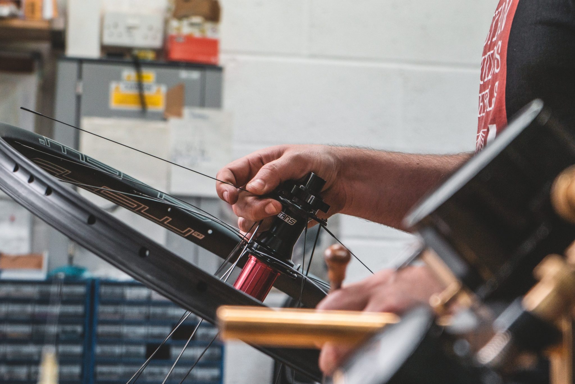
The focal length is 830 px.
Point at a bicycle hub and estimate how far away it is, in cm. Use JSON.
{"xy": [282, 235], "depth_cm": 83.7}
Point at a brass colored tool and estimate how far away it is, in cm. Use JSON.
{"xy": [298, 325], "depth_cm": 51.7}
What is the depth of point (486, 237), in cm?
52.8
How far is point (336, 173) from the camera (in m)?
0.963
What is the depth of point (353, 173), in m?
0.996
